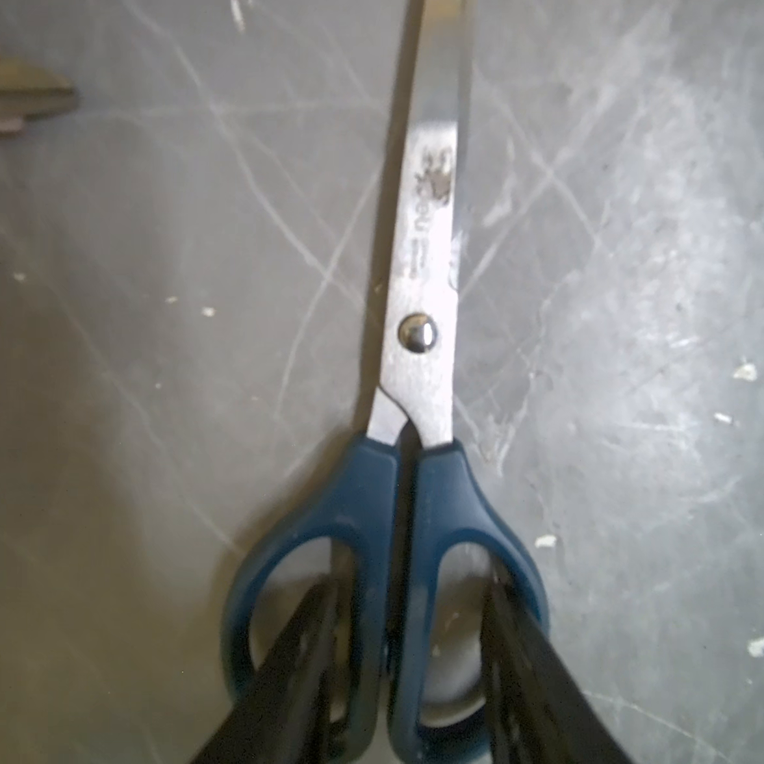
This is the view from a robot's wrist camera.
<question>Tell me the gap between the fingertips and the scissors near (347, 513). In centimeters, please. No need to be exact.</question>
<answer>3</answer>
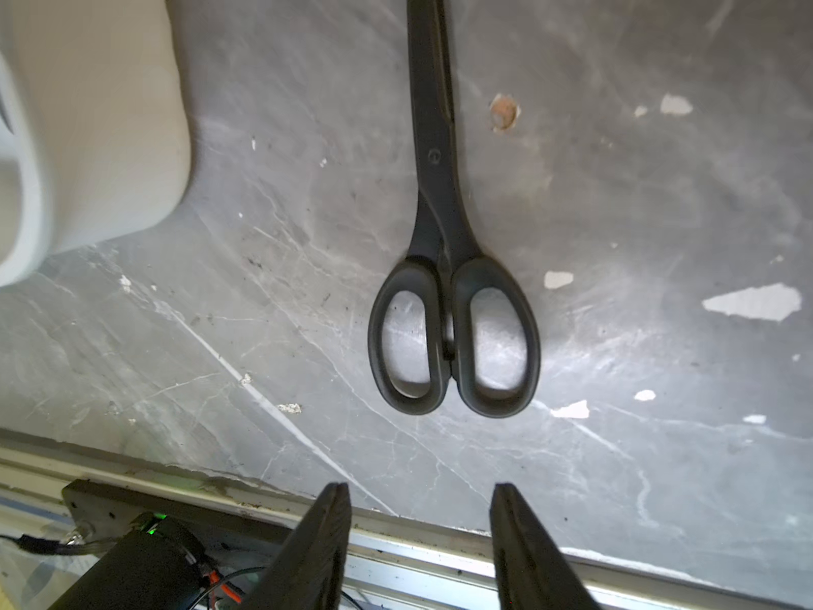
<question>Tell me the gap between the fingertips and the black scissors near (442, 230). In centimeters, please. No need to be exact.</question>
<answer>8</answer>
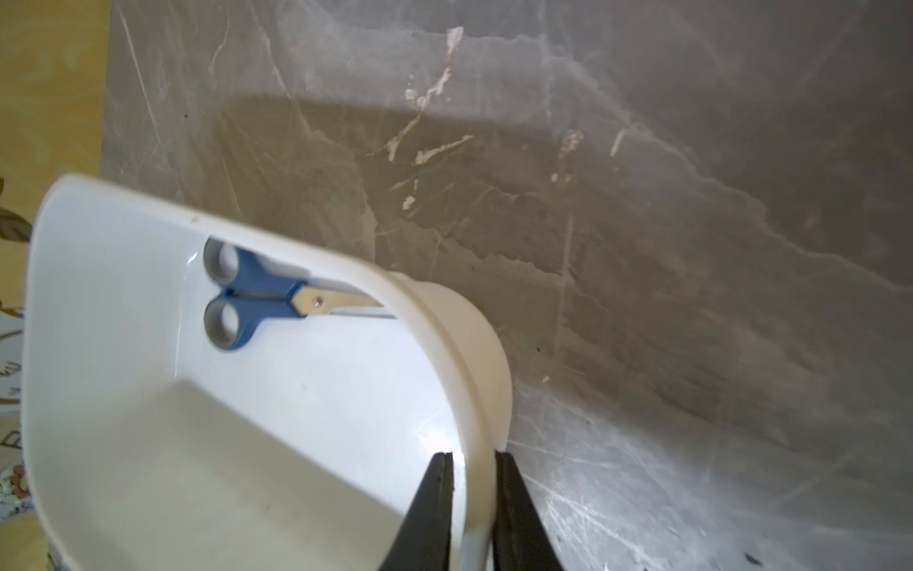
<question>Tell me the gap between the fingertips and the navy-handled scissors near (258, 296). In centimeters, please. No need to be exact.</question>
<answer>16</answer>
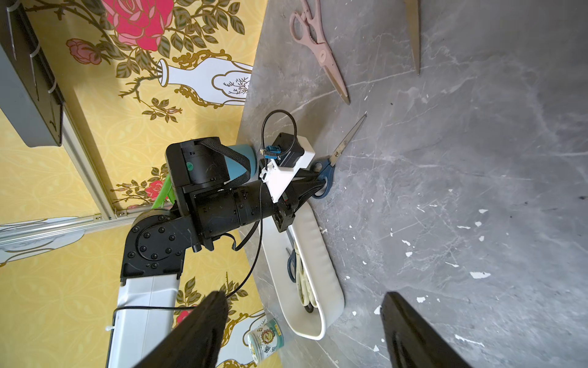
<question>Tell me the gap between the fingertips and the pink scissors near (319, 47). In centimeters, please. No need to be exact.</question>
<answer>36</answer>
